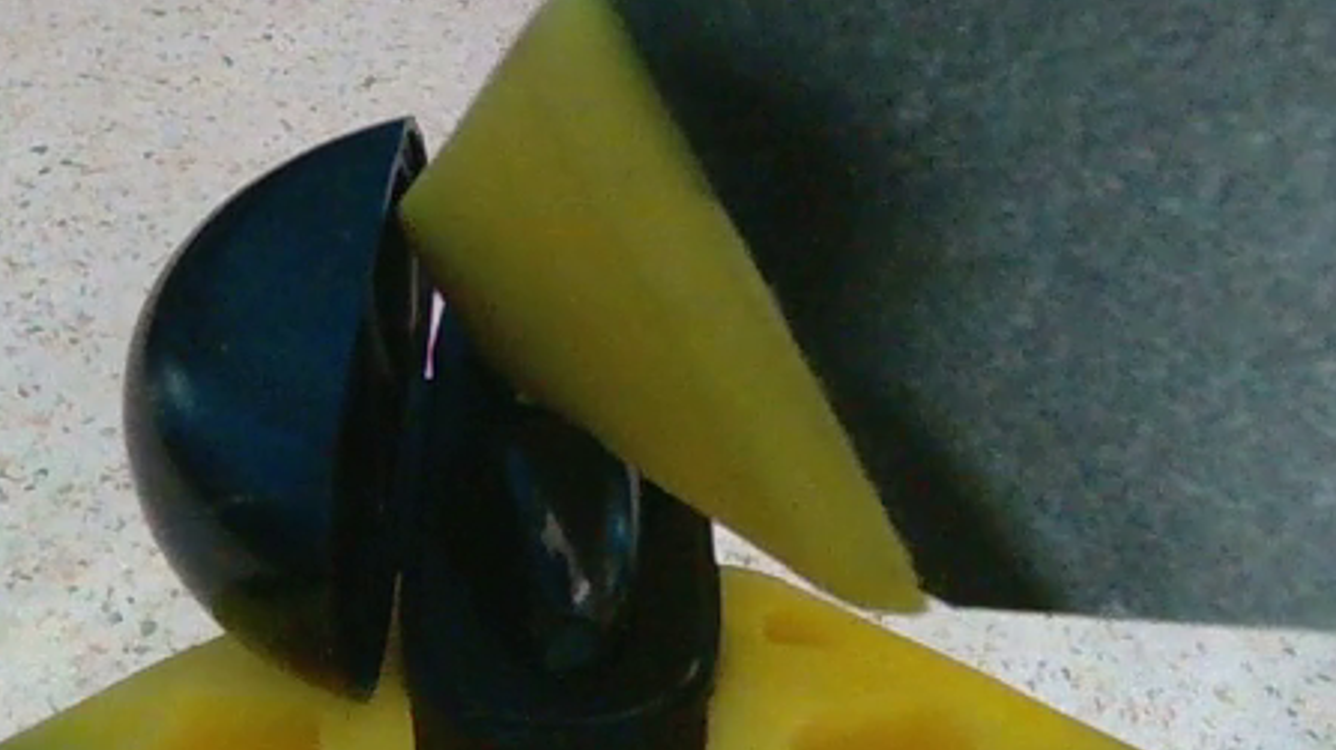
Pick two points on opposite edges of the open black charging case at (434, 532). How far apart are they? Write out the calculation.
True span ≈ 2.2 cm
Endpoints: (270, 654), (575, 428)
Span in the image = √((575 − 270)² + (654 − 428)²) = 380 px
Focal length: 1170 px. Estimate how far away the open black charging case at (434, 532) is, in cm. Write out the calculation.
Depth = focal length × true span / span in the image = 1170 × 2.2 / 380 = 6.8 cm
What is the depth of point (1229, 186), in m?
0.043
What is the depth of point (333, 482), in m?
0.062
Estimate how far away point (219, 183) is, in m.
0.343
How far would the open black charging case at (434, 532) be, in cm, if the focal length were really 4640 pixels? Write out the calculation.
Depth = focal length × true span / span in the image = 4640 × 2.2 / 380 = 26.9 cm
